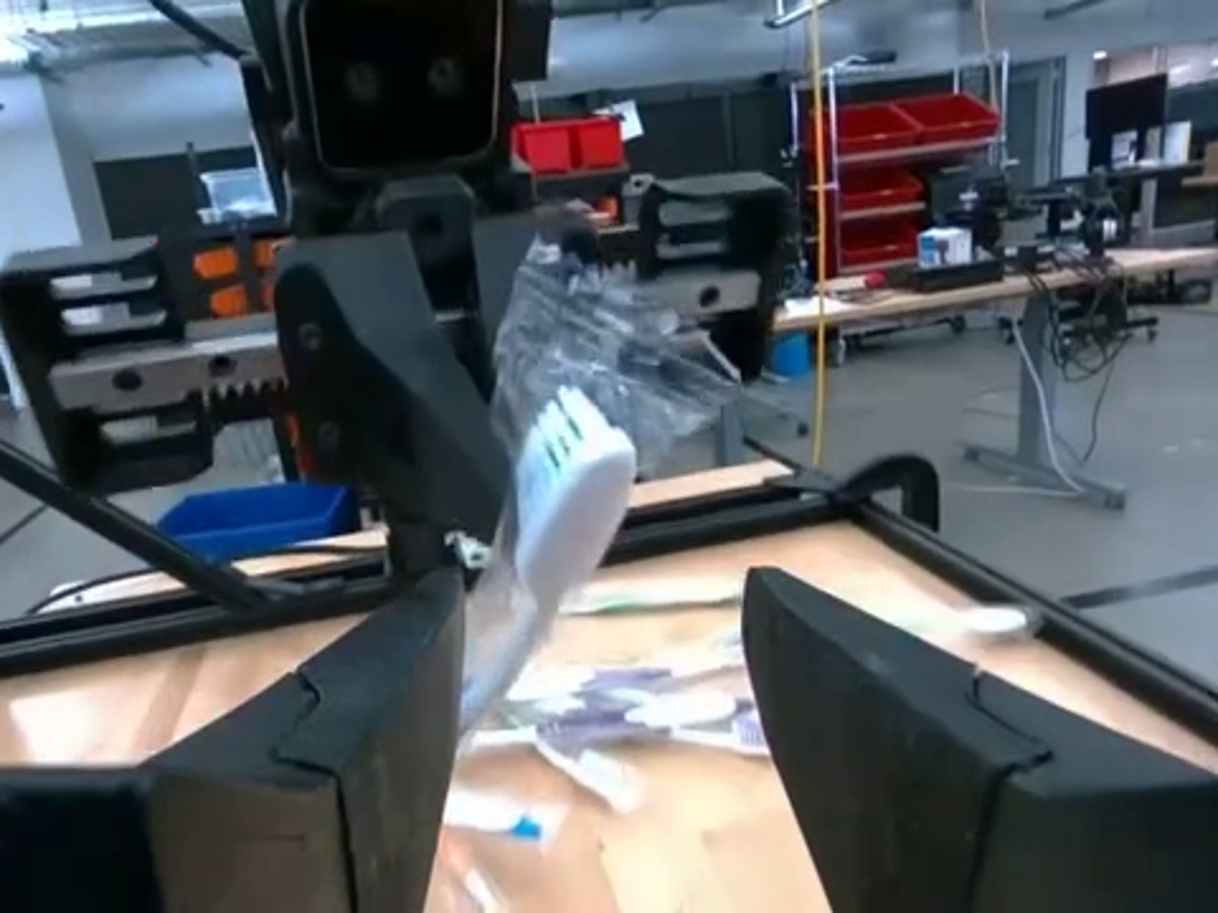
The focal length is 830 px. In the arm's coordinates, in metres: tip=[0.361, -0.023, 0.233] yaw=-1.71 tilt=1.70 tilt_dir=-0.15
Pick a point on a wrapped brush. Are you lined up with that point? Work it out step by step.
Wrapped brush: at (556, 495)
Going straight down, the gripper lands: below the picture
Offset right in the picture ≈ -0.004 m
Offset up in the picture ≈ 0.016 m
Picture right, in the arm's axes = (cos(yaw), sin(yaw)) = (cos(-1.71), sin(-1.71)) = (-0.139, -0.990)
Picture up, in the arm's axes = (-sin(yaw), cos(yaw)) = (0.990, -0.139)
Move = offset right * picture right + offset up * picture up = -0.004 * (-0.139, -0.990) + 0.016 * (0.990, -0.139) = (0.016, 0.002) m
Goal = tip + move = (0.361, -0.023) + (0.016, 0.002) = (0.377, -0.021) m
Length of the move = sqrt(0.016^2 + 0.002^2) = 0.016 m
Lined up (within 0.02 m)? 0.016 < 0.02, so yes
